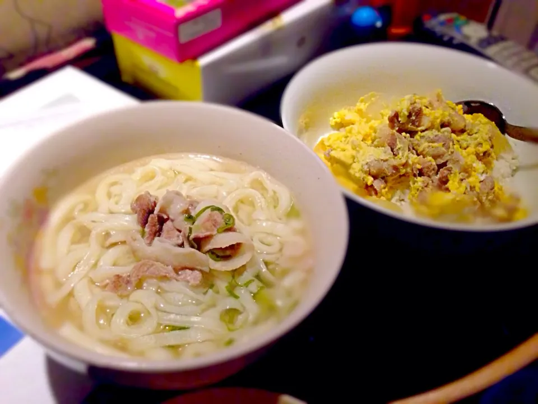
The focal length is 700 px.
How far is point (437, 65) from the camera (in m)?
0.546
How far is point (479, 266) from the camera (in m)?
0.461
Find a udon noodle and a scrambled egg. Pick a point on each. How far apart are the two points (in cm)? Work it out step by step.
Udon noodle: pixel (172, 257), depth ≈ 39.1 cm
Scrambled egg: pixel (422, 158), depth ≈ 47.6 cm
Gap in the image plane ≈ 17.1 cm
Depth gap = 47.6 − 39.1 = 8.5 cm
Straight-line distance = √(gap in the image plane² + depth gap²) = √(17.1² + 8.5²) = 19.1 cm
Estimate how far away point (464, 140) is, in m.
0.492
